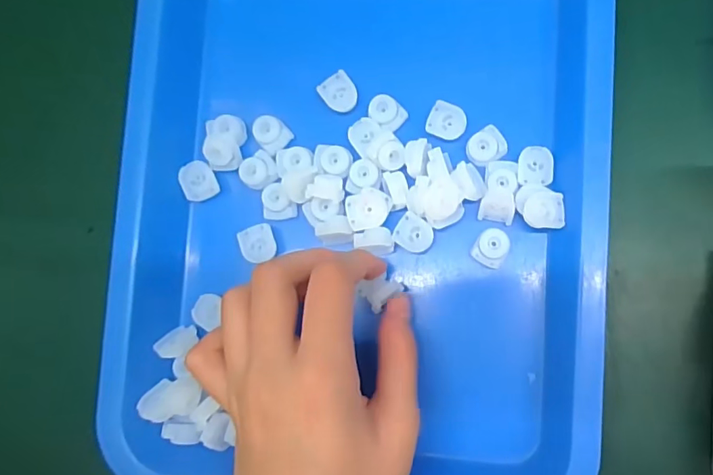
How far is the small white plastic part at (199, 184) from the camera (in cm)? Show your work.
Endpoints: (189, 162), (206, 201)
Actual size: about 2.1 cm
Apparent size = sqrt((206 - 189)^2 + (201 - 162)^2) = 43 px
Focal length: about 490 px
Depth = focal length * actual size / apparent size = 490 * 2.1 / 43 = 23.9 cm
